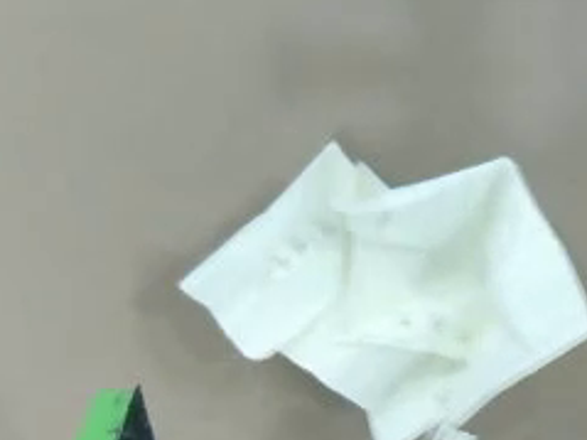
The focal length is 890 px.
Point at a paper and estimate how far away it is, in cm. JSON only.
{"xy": [428, 293], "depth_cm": 21.0}
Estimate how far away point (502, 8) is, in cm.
22.5
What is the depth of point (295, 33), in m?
0.229
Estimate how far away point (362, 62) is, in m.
0.228
